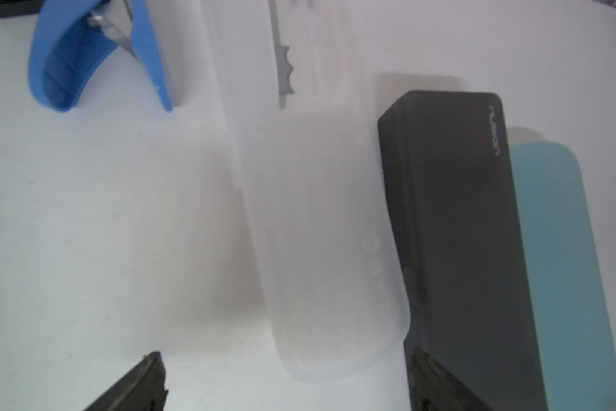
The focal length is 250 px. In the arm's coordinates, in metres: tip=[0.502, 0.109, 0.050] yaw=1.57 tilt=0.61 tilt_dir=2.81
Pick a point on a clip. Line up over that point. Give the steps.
Clip: at (97, 58)
Spot straight below the gripper: (274, 335)
Error right in the image ≈ -0.088 m
Error up in the image ≈ 0.126 m
Image right, in the arm's axes = (cos(yaw), sin(yaw)) = (cos(1.57), sin(1.57)) = (0.001, 1.000)
Image up, in the arm's axes = (-sin(yaw), cos(yaw)) = (-1.000, 0.001)
Move = error right × image right + error up × image up = -0.088 × (0.001, 1.000) + 0.126 × (-1.000, 0.001) = (-0.126, -0.088) m
Goal = tip + move = (0.502, 0.109) + (-0.126, -0.088) = (0.376, 0.021) m
Length of the move = √((-0.126)² + (-0.088)²) = 0.154 m
Lined up before the move (within 0.02 m)? 0.154 ≥ 0.02, so no
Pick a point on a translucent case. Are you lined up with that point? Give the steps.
Translucent case: at (323, 252)
Spot straight below the gripper: (274, 335)
Error right in the image ≈ 0.028 m
Error up in the image ≈ 0.041 m
Image right, in the arm's axes = (cos(yaw), sin(yaw)) = (cos(1.57), sin(1.57)) = (0.001, 1.000)
Image up, in the arm's axes = (-sin(yaw), cos(yaw)) = (-1.000, 0.001)
Move = error right × image right + error up × image up = 0.028 × (0.001, 1.000) + 0.041 × (-1.000, 0.001) = (-0.041, 0.028) m
Goal = tip + move = (0.502, 0.109) + (-0.041, 0.028) = (0.461, 0.137) m
Length of the move = √((-0.041)² + 0.028²) = 0.050 m
Lined up (within 0.02 m)? 0.050 ≥ 0.02, so no
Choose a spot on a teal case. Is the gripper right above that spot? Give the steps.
Teal case: at (563, 271)
Spot straight below the gripper: (274, 335)
Error right in the image ≈ 0.215 m
Error up in the image ≈ 0.029 m
Image right, in the arm's axes = (cos(yaw), sin(yaw)) = (cos(1.57), sin(1.57)) = (0.001, 1.000)
Image up, in the arm's axes = (-sin(yaw), cos(yaw)) = (-1.000, 0.001)
Move = error right × image right + error up × image up = 0.215 × (0.001, 1.000) + 0.029 × (-1.000, 0.001) = (-0.029, 0.215) m
Goal = tip + move = (0.502, 0.109) + (-0.029, 0.215) = (0.473, 0.324) m
Length of the move = √((-0.029)² + 0.215²) = 0.217 m
Lined up (within 0.02 m)? 0.217 ≥ 0.02, so no
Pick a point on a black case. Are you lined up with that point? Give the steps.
Black case: at (458, 233)
Spot straight below the gripper: (274, 335)
Error right in the image ≈ 0.099 m
Error up in the image ≈ 0.051 m
Image right, in the arm's axes = (cos(yaw), sin(yaw)) = (cos(1.57), sin(1.57)) = (0.001, 1.000)
Image up, in the arm's axes = (-sin(yaw), cos(yaw)) = (-1.000, 0.001)
Move = error right × image right + error up × image up = 0.099 × (0.001, 1.000) + 0.051 × (-1.000, 0.001) = (-0.051, 0.099) m
Goal = tip + move = (0.502, 0.109) + (-0.051, 0.099) = (0.451, 0.208) m
Length of the move = √((-0.051)² + 0.099²) = 0.111 m
Lined up (within 0.02 m)? 0.111 ≥ 0.02, so no
